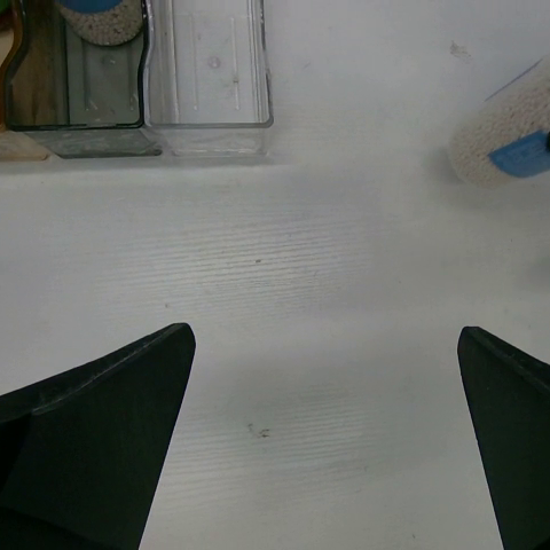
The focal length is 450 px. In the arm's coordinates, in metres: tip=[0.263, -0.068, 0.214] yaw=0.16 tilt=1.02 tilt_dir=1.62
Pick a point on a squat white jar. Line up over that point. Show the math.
Squat white jar: at (528, 120)
Where the gripper would land: (290, 335)
Offset right in the picture ≈ 0.112 m
Offset up in the picture ≈ 0.110 m
Picture right, in the arm's axes = (cos(yaw), sin(yaw)) = (cos(0.16), sin(0.16)) = (0.987, 0.159)
Picture up, in the arm's axes = (-sin(yaw), cos(yaw)) = (-0.159, 0.987)
Move = offset right · picture right + offset up · picture up = 0.112 · (0.987, 0.159) + 0.110 · (-0.159, 0.987) = (0.093, 0.126) m
Target = tip + move = (0.263, -0.068) + (0.093, 0.126) = (0.356, 0.058) m
Distance to move = √(0.093² + 0.126²) = 0.157 m
Lined up already (within 0.02 m)? 0.157 ≥ 0.02, so no
